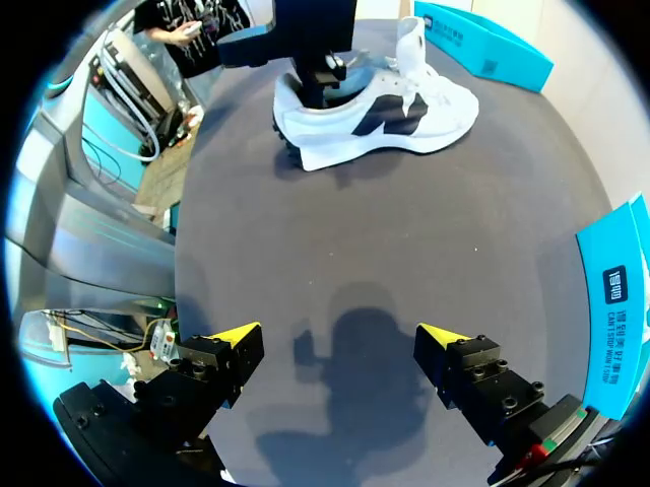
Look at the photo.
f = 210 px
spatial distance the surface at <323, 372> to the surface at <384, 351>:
7 cm
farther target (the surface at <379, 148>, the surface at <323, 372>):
the surface at <379, 148>
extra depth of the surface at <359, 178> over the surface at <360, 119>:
5 cm
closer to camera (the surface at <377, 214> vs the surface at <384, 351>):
the surface at <384, 351>
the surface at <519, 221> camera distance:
21 cm
